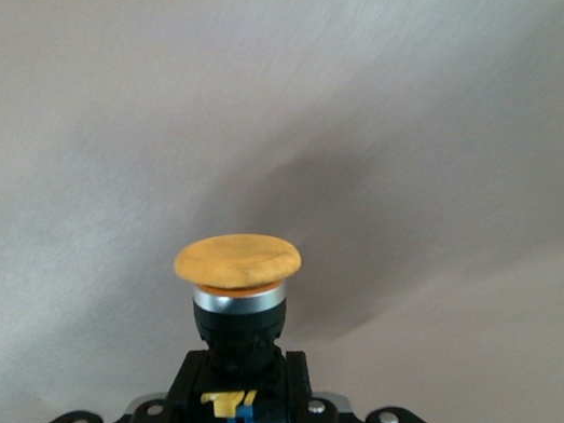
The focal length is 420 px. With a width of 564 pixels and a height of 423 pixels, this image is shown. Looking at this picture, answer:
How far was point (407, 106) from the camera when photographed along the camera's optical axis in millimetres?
162

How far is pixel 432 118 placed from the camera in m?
0.162

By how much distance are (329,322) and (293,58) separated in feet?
0.373

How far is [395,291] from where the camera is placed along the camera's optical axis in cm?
18.4

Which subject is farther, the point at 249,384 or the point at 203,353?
the point at 203,353

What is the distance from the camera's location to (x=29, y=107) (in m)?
0.168

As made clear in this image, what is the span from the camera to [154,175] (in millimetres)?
174

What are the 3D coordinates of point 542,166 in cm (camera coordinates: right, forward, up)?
(10.3, 16.6, 1.8)

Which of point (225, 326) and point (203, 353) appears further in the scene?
point (203, 353)

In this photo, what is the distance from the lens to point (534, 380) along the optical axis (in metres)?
0.194

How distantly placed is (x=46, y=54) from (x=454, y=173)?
16.8cm

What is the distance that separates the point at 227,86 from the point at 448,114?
86 mm

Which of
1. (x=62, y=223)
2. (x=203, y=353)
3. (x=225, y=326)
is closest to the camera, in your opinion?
(x=225, y=326)

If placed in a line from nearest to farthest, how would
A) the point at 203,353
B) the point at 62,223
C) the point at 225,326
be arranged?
the point at 225,326
the point at 203,353
the point at 62,223

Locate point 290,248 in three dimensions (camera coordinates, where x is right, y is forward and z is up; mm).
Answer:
(3, 131, -12)

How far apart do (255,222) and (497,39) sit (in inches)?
4.53

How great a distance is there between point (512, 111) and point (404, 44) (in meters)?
0.049

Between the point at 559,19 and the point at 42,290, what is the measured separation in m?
0.239

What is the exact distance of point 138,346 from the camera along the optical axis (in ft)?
0.648

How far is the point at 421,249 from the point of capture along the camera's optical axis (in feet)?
0.584

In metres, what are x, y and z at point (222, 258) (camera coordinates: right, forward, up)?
(-0.017, 0.122, -0.014)

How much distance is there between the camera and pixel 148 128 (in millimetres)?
169
